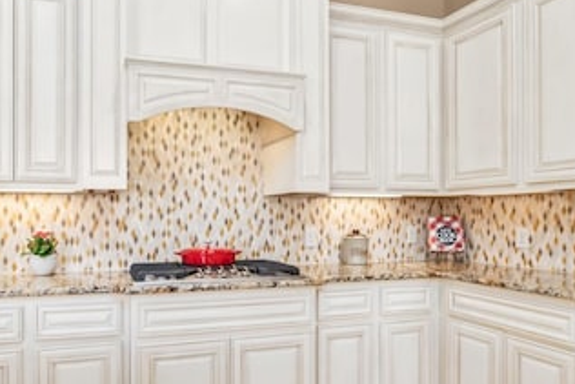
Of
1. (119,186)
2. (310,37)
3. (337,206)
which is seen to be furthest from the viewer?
(337,206)

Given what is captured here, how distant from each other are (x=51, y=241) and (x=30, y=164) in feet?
1.44

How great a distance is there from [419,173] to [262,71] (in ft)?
4.08

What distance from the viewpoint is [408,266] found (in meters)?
3.38

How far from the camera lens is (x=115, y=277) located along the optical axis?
8.54ft

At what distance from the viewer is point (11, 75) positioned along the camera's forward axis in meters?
2.42

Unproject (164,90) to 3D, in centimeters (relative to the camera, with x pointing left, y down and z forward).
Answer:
(64, -51, 259)

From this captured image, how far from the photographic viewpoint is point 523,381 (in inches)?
102

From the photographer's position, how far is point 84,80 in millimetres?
2473

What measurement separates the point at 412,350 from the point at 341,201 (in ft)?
3.42

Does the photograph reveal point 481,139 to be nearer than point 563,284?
No

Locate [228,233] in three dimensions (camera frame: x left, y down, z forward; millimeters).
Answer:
(386, 268, 3192)

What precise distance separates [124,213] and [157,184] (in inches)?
10.3

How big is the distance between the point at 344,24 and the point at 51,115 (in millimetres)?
1785

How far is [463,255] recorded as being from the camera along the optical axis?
12.4 ft

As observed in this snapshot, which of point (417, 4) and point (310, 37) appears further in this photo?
point (417, 4)

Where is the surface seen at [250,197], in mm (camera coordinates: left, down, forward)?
(255, 41, 3263)

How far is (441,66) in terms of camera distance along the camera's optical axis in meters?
3.50

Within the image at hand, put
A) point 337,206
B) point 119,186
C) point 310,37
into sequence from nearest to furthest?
1. point 119,186
2. point 310,37
3. point 337,206

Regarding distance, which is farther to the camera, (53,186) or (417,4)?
(417,4)

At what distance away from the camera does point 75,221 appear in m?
2.79

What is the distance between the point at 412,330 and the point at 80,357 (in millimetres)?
1846

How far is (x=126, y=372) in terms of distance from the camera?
2.29m
